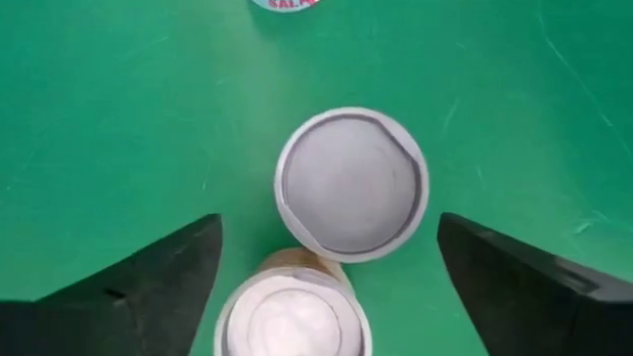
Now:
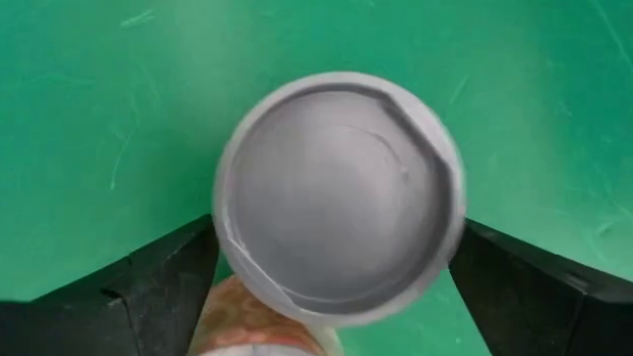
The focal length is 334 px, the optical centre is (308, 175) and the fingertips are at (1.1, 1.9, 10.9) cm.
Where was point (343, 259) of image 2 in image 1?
[356, 224]
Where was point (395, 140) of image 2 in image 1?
[389, 149]
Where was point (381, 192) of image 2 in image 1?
[378, 182]
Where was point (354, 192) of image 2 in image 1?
[364, 182]
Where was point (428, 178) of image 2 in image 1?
[409, 174]
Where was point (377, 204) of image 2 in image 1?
[376, 189]
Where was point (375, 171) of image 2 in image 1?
[375, 168]
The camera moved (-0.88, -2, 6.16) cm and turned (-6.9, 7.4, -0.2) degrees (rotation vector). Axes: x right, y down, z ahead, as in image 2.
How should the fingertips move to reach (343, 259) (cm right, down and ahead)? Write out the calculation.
Same point in image 1: (356, 224)
Lens distortion: small
With the camera's turn undone = (356, 224) rotated by (6.9, -7.4, 0.2) degrees = (312, 183)
Parallax in y = 183 - 259 = -76 px
Pixels from centre = 183 - 175 = 8 px
Depth = (focal length * move down - pixels from centre * move ahead) / parallax = (334 * (-2) - 8 * 6.16) / (-76) = (-668 - 49.28) / (-76) = -717.28 / (-76) = 9.4 cm
Right of the camera = (x - centre x) * depth / focal length = (343 - 308) * 9.4 / 334 = 1.0 cm
Down from the camera = (y - centre y) * depth / focal length = (259 - 175) * 9.4 / 334 = 2.4 cm
Offset = (right, down, depth) - fingertips = (1.0, 2.4, 9.4) - (1.1, 1.9, 10.9) = (-0.1, 0.5, -1.5) cm
Between the fingers? yes
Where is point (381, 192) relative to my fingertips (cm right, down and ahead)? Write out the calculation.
Same point in image 1: (378, 182)
Lens distortion: small
With the camera's turn undone = (378, 182) rotated by (6.9, -7.4, 0.2) degrees = (334, 142)
Parallax in y = 142 - 192 = -50 px
Pixels from centre = 142 - 175 = -33 px
Depth = (focal length * move down - pixels from centre * move ahead) / parallax = (334 * (-2) - (-33) * 6.16) / (-50) = (-668 - (-203.28)) / (-50) = -464.72 / (-50) = 9.3 cm
Right of the camera = (x - centre x) * depth / focal length = (381 - 308) * 9.3 / 334 = 2.0 cm
Down from the camera = (y - centre y) * depth / focal length = (192 - 175) * 9.3 / 334 = 0.5 cm
Offset = (right, down, depth) - fingertips = (2.0, 0.5, 9.3) - (1.1, 1.9, 10.9) = (0.9, -1.4, -1.6) cm
Between the fingers? no
